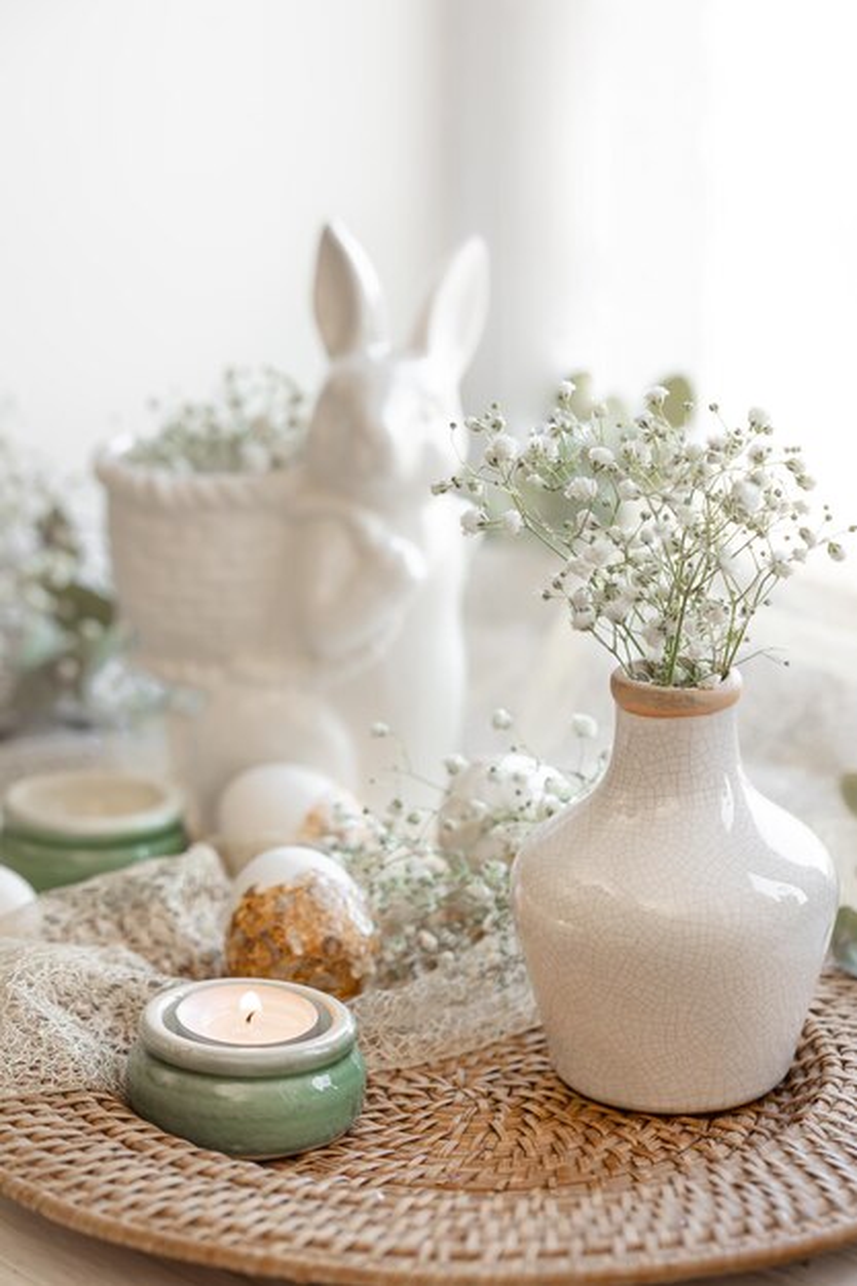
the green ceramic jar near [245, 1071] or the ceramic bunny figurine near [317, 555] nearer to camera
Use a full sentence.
In this photo, of the green ceramic jar near [245, 1071] and the ceramic bunny figurine near [317, 555], the one closer to the camera is the green ceramic jar.

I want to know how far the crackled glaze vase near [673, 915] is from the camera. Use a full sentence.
The crackled glaze vase near [673, 915] sits 88.9 cm from the camera.

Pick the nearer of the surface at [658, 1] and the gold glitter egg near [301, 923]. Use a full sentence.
Between the surface at [658, 1] and the gold glitter egg near [301, 923], the one more in the foreground is the gold glitter egg near [301, 923].

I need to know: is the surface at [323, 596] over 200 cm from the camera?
Nope

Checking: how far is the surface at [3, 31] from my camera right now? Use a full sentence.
Measured from the camera, the surface at [3, 31] is 135.8 cm away.

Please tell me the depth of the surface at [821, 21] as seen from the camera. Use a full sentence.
Along the camera's viewing axis, the surface at [821, 21] is 138.5 cm out.

